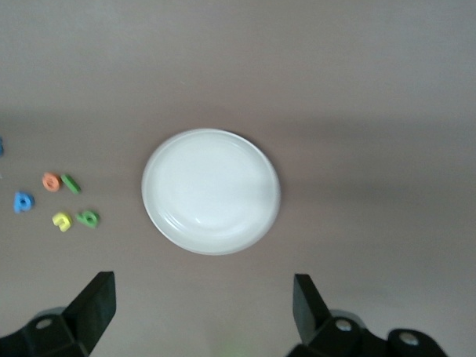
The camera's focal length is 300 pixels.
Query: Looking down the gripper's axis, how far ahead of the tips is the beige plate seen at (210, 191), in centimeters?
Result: About 30.6 cm
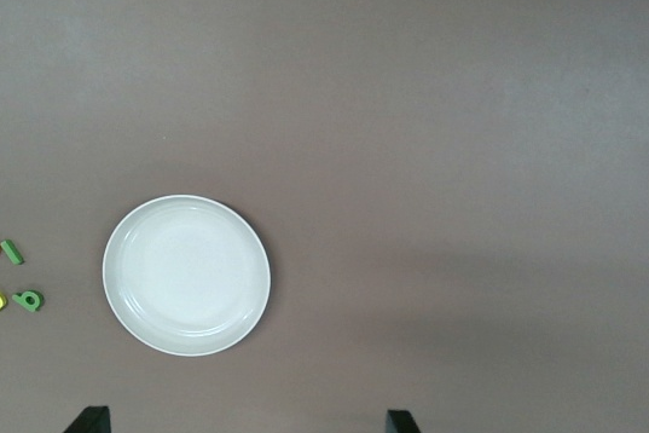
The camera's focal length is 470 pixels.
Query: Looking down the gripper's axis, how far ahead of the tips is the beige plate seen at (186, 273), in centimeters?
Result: About 41.3 cm
